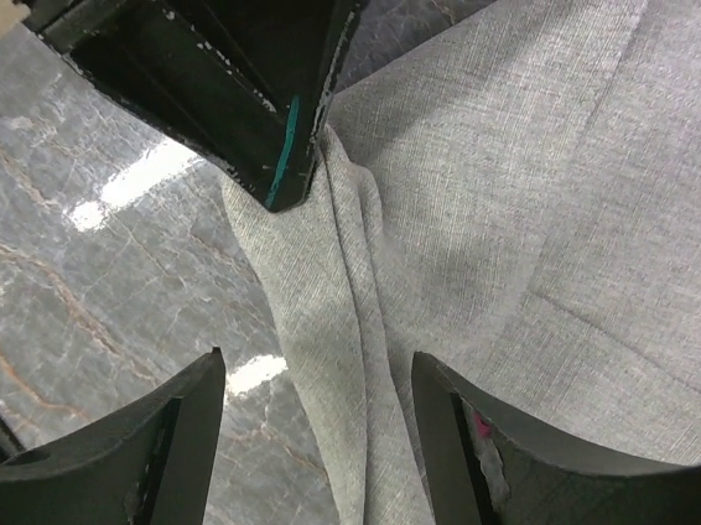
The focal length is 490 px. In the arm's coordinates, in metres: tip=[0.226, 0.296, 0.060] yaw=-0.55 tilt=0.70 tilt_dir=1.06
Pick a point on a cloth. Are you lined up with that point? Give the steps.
Cloth: at (508, 219)
Going straight down, the gripper lands at: (320, 345)
Error right in the picture ≈ 0.069 m
Error up in the picture ≈ 0.043 m
Picture right, in the arm's axes = (cos(yaw), sin(yaw)) = (cos(-0.55), sin(-0.55)) = (0.853, -0.523)
Picture up, in the arm's axes = (-sin(yaw), cos(yaw)) = (0.523, 0.853)
Move = error right × picture right + error up × picture up = 0.069 × (0.853, -0.523) + 0.043 × (0.523, 0.853) = (0.081, 0.001) m
New position = tip + move = (0.226, 0.296) + (0.081, 0.001) = (0.307, 0.297) m
Length of the move = √(0.081² + 0.001²) = 0.081 m
Lined up (within 0.02 m)? 0.081 ≥ 0.02, so no
